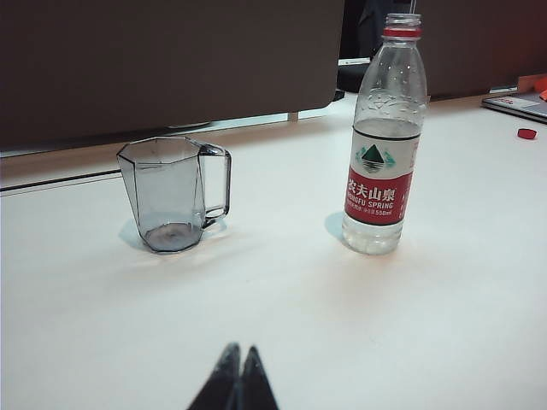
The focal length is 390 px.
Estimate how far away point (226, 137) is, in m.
0.749
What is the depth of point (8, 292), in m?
0.351
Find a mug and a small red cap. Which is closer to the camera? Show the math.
Mug: at (167, 196), depth ≈ 37.5 cm
Small red cap: at (526, 132), depth ≈ 78.1 cm
Comparison: 37.5 < 78.1
Closer to the camera: mug
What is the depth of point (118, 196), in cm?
52.0
